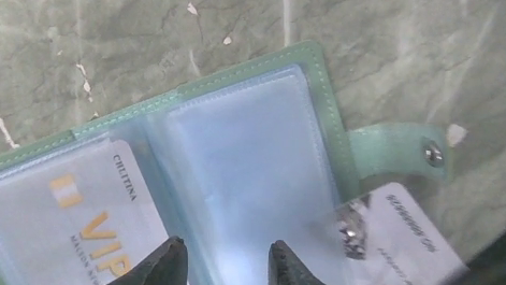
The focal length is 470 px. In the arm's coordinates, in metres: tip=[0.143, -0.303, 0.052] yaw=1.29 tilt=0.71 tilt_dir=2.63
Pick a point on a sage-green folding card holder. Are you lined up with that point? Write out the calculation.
Sage-green folding card holder: at (239, 151)
Where the gripper would land if it went straight down: (212, 217)
Gap right in the picture ≈ 0.010 m
Gap up in the picture ≈ 0.027 m
Picture right, in the arm's axes = (cos(yaw), sin(yaw)) = (cos(1.29), sin(1.29)) = (0.277, 0.961)
Picture up, in the arm's axes = (-sin(yaw), cos(yaw)) = (-0.961, 0.277)
Move = gap right × picture right + gap up × picture up = 0.010 × (0.277, 0.961) + 0.027 × (-0.961, 0.277) = (-0.023, 0.017) m
Goal = tip + move = (0.143, -0.303) + (-0.023, 0.017) = (0.120, -0.286) m
Distance to move = √((-0.023)² + 0.017²) = 0.029 m
Lined up (within 0.02 m)? 0.029 ≥ 0.02, so no
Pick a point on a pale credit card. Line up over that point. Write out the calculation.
Pale credit card: at (61, 213)
Where the gripper would land if it went straight down: (212, 217)
Gap right in the picture ≈ -0.056 m
Gap up in the picture ≈ 0.005 m
Picture right, in the arm's axes = (cos(yaw), sin(yaw)) = (cos(1.29), sin(1.29)) = (0.277, 0.961)
Picture up, in the arm's axes = (-sin(yaw), cos(yaw)) = (-0.961, 0.277)
Move = gap right × picture right + gap up × picture up = -0.056 × (0.277, 0.961) + 0.005 × (-0.961, 0.277) = (-0.020, -0.052) m
Goal = tip + move = (0.143, -0.303) + (-0.020, -0.052) = (0.123, -0.355) m
Distance to move = √((-0.020)² + (-0.052)²) = 0.056 m
Lined up before the move (within 0.02 m)? 0.056 ≥ 0.02, so no
